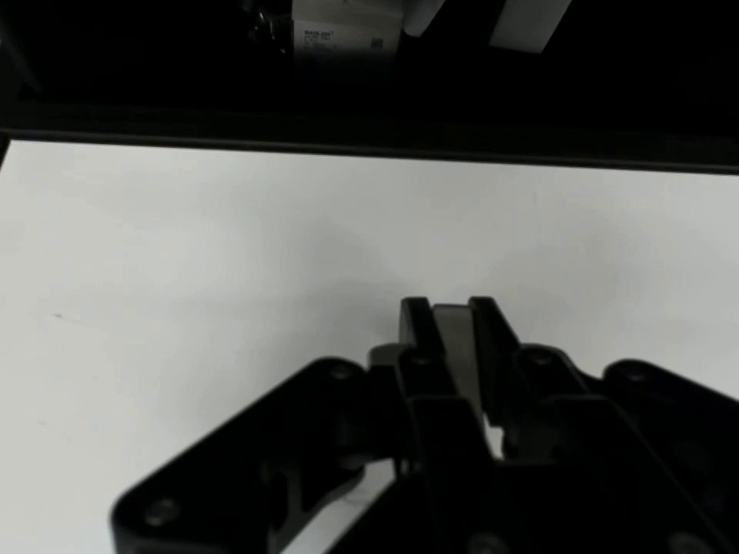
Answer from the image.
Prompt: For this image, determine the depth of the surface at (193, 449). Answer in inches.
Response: Around 3.7 inches

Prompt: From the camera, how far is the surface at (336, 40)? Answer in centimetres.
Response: Around 46.6 centimetres

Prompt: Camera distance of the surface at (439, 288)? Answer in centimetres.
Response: Around 21.4 centimetres

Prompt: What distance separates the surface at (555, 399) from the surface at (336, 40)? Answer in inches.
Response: Around 16.7 inches

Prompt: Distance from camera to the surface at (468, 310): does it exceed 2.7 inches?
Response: Yep

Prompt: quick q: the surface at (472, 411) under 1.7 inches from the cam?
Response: Nope

